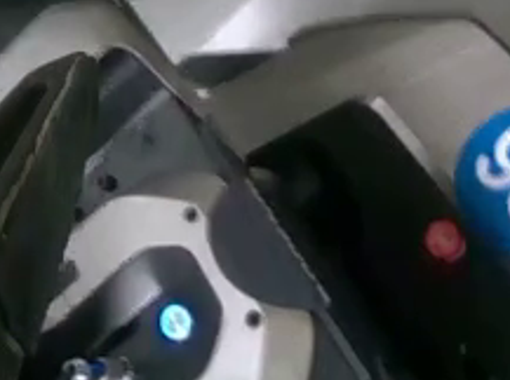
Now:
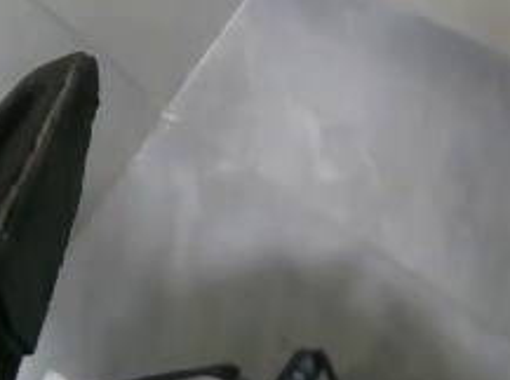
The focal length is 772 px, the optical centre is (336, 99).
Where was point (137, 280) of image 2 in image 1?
out of view
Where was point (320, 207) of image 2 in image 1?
out of view
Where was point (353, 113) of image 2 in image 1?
out of view
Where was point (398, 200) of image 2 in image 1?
out of view
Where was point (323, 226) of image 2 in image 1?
out of view
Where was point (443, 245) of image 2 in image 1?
out of view
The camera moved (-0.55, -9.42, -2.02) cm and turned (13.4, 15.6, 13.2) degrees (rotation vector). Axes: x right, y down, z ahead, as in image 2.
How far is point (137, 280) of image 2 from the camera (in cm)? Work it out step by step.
Same point in image 1: out of view, so can't triangulate
Depth by eye ≈ 92.5 cm
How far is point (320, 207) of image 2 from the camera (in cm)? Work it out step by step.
Same point in image 1: out of view, so can't triangulate
Depth by eye ≈ 88.2 cm
